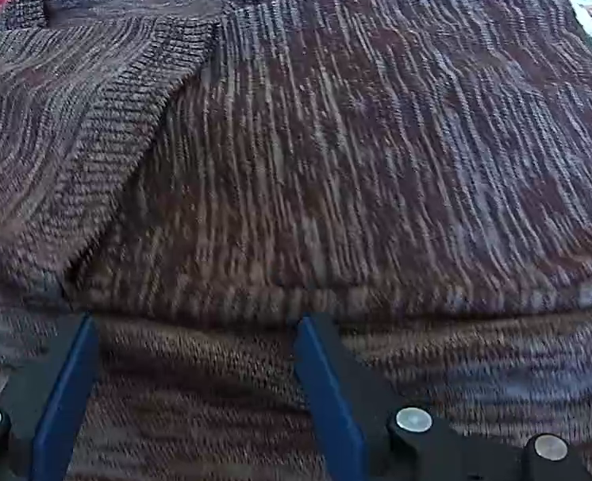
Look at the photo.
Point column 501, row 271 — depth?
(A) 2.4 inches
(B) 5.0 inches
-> B
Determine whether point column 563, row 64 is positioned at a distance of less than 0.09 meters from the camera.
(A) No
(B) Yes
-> A
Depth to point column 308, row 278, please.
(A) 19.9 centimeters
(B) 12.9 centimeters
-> B
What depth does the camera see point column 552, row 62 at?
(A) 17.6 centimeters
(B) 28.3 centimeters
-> A
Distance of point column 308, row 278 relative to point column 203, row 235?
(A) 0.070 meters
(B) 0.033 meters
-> B
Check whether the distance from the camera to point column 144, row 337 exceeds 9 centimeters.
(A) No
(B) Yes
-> B
